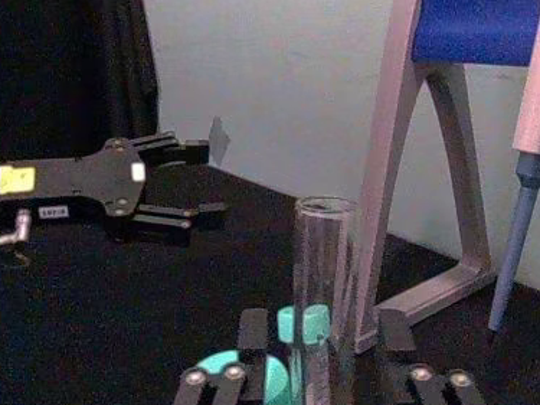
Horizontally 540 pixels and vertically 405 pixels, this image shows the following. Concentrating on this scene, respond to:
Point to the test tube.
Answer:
(326,296)

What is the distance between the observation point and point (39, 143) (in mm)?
968

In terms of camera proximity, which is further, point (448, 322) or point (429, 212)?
point (429, 212)

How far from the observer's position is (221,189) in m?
0.799

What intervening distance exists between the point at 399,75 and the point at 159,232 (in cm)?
19.1

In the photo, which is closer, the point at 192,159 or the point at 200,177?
the point at 192,159

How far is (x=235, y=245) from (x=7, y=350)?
237 millimetres

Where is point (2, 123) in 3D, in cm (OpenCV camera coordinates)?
(-43.1, -12.9, 92.3)

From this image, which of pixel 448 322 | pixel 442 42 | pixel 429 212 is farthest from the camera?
pixel 429 212

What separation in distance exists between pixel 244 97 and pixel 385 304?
43.4 cm

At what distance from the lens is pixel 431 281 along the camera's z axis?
0.475 metres

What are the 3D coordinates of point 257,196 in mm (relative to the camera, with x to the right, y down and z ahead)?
(-16, -9, 761)

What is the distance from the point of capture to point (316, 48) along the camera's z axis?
0.641 metres

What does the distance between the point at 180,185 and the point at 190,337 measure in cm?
42.1

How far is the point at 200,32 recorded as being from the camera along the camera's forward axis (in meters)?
0.842

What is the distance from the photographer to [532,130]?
0.894 feet

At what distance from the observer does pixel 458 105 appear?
41.4 centimetres

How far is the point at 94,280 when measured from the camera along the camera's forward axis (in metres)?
0.549
